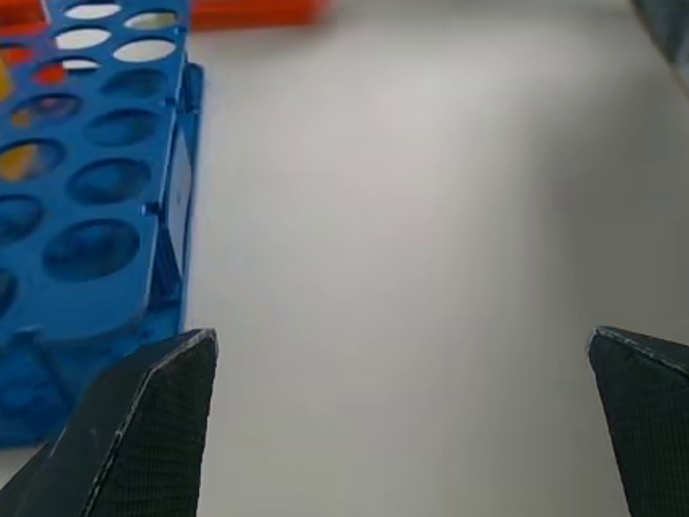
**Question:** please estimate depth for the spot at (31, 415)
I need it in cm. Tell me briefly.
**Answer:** The distance between the lens and the spot at (31, 415) is 19 cm.

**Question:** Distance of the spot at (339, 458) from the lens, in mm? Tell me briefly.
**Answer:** From the viewpoint of this photo, the spot at (339, 458) is 184 mm away.

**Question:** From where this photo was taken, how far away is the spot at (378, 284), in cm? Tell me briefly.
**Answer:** The camera sees the spot at (378, 284) at a depth of 24 cm.

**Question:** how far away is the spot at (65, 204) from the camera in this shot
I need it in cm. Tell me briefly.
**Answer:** Looking through the camera, the spot at (65, 204) is about 21 cm away.

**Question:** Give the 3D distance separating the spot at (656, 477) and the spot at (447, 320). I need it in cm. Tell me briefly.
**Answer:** The real-world distance between the spot at (656, 477) and the spot at (447, 320) is approximately 14 cm.

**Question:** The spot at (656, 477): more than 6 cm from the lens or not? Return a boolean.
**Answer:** true

